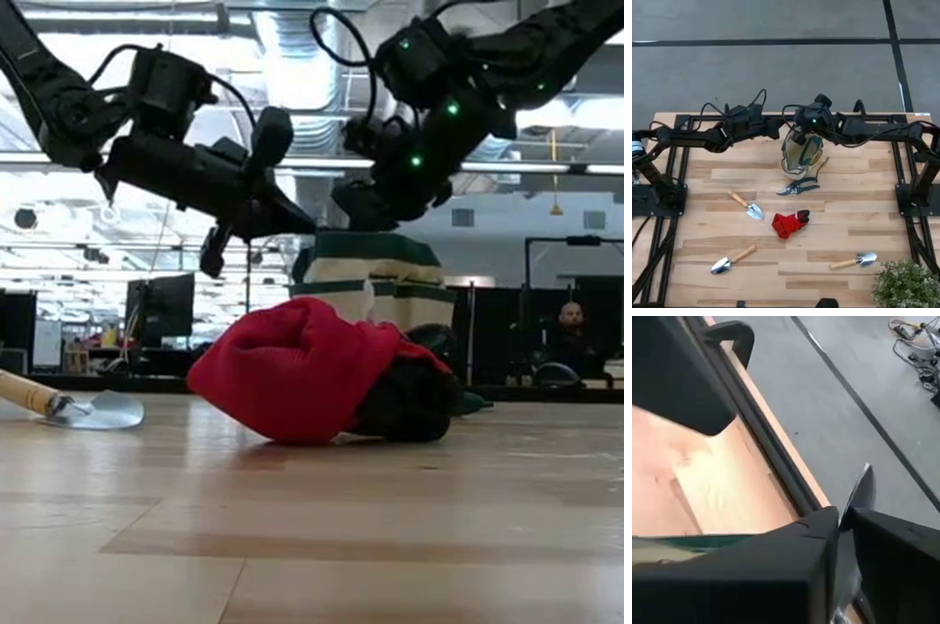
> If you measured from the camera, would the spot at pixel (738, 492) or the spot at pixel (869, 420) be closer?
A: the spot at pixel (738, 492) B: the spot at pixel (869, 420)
A
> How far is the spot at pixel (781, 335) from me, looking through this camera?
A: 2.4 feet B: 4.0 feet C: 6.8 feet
C
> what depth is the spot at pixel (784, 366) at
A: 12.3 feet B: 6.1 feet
B
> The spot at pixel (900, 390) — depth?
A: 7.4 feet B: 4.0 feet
A
